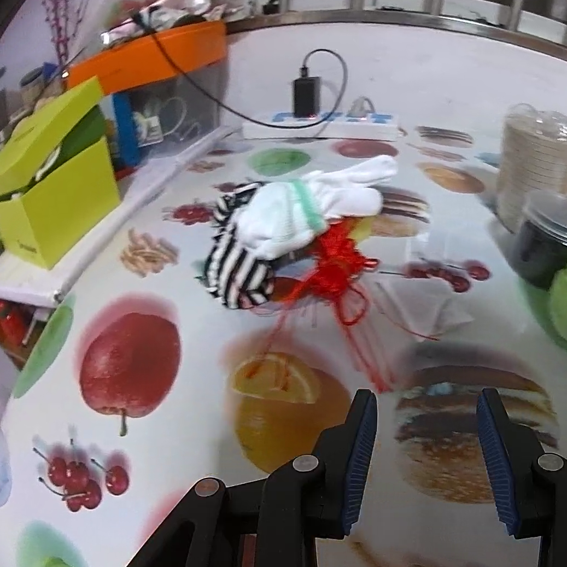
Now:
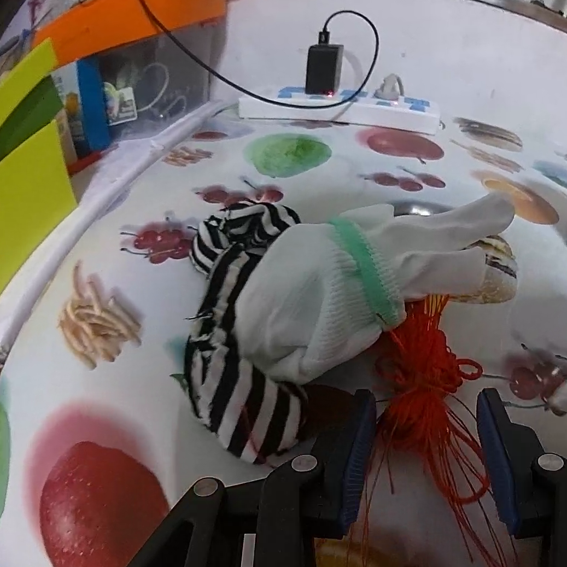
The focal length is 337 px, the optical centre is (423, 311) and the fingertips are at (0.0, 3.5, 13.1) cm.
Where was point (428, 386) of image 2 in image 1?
[337, 262]
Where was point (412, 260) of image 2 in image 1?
[327, 194]
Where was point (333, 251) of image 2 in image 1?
[285, 192]
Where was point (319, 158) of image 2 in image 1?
[301, 163]
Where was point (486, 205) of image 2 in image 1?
[374, 164]
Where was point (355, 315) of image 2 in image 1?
[297, 223]
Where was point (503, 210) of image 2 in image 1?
[385, 166]
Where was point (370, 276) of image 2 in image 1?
[305, 203]
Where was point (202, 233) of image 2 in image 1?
[220, 204]
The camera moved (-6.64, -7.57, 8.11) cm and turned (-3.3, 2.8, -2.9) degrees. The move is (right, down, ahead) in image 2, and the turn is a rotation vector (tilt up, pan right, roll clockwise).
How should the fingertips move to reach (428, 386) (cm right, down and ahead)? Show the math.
Same point in image 1: (337, 262)
Lens distortion: small
Corrected for the turn = (337, 262) rotated by (3.3, -2.8, 2.9) degrees = (321, 236)
Disparity in y = 236 - 386 = -150 px
Pixels from centre = 236 - 311 = -75 px
Depth = (focal length · move down - pixels from centre · move ahead) / disparity = (337 · (-7.57) - (-75) · 8.11) / (-150) = (-2551.09 - (-608.25)) / (-150) = -1942.84 / (-150) = 13.0 cm
Right of the camera = (x - centre x) · depth / focal length = (428 - 423) · 13.0 / 337 = 0.2 cm
Down from the camera = (y - centre y) · depth / focal length = (386 - 311) · 13.0 / 337 = 2.9 cm
Offset = (right, down, depth) - fingertips = (0.2, 2.9, 13.0) - (0.0, 3.5, 13.1) = (0.2, -0.6, -0.1) cm
Would the fingertips close on that exact spot? yes
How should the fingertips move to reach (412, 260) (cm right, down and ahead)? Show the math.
Same point in image 1: (327, 194)
Lens distortion: too large to triangulate
Estimated depth ≈ 12.2 cm
Right of the camera = (x - centre x) · depth / focal length = (412 - 423) · 12.2 / 337 = -0.4 cm
Down from the camera = (y - centre y) · depth / focal length = (260 - 311) · 12.2 / 337 = -1.8 cm
Offset = (right, down, depth) - fingertips = (-0.4, -1.8, 12.2) - (0.0, 3.5, 13.1) = (-0.4, -5.3, -0.9) cm
Would the fingertips close on that exact spot? no
